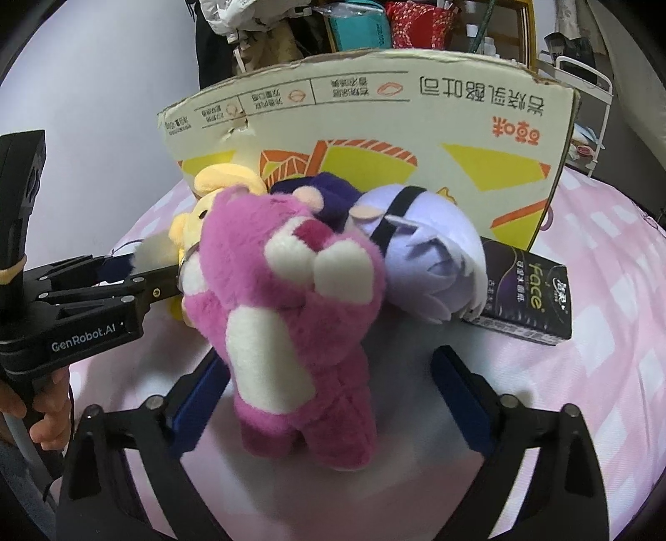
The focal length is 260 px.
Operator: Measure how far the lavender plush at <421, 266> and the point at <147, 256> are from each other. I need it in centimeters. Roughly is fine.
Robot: Around 16 centimeters.
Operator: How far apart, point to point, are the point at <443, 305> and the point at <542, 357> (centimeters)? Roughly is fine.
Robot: That's roughly 8 centimeters.
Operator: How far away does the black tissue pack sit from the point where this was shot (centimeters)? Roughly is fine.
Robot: Roughly 10 centimeters.
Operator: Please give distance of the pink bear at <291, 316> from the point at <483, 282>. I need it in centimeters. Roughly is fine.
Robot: Around 7 centimeters, point to point.
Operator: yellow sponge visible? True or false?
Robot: False.
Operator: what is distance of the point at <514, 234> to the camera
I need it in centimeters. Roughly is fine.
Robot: Roughly 12 centimeters from the viewpoint.
